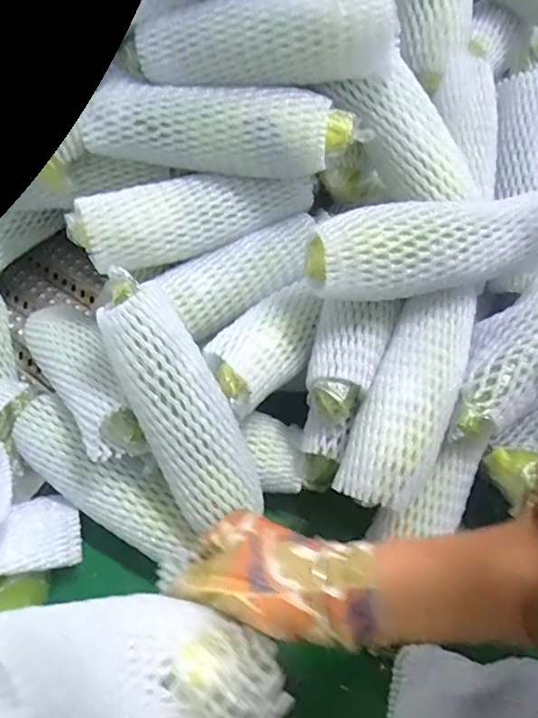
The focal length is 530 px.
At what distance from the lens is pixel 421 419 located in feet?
1.325

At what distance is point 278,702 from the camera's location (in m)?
0.291

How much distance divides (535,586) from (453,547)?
0.043m

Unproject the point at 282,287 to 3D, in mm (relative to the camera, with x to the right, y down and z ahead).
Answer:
(13, -66, 485)

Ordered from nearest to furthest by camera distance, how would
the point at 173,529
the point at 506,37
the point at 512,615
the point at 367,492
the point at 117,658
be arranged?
the point at 117,658, the point at 512,615, the point at 367,492, the point at 173,529, the point at 506,37

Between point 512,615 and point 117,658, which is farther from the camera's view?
point 512,615

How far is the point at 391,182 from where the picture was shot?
457mm

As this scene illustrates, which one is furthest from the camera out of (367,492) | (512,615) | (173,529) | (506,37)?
(506,37)

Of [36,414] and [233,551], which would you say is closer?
[233,551]

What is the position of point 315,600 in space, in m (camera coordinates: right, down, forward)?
(0.025, 0.130, 0.286)

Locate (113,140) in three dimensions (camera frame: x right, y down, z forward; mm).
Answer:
(-133, -187, 450)

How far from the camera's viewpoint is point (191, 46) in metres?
0.419

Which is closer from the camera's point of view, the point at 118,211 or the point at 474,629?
the point at 474,629

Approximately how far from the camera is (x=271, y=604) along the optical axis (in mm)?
290

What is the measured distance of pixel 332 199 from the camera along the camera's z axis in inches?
20.26

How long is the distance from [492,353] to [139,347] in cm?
28.1

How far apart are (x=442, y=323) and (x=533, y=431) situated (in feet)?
0.508

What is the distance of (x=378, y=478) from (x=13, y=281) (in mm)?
467

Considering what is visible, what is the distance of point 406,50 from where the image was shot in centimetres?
46.4

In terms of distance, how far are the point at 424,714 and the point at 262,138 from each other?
1.560 feet

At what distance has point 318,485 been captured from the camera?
47.4 centimetres

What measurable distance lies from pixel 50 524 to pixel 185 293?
0.232 m

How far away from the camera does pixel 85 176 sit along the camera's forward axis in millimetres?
505
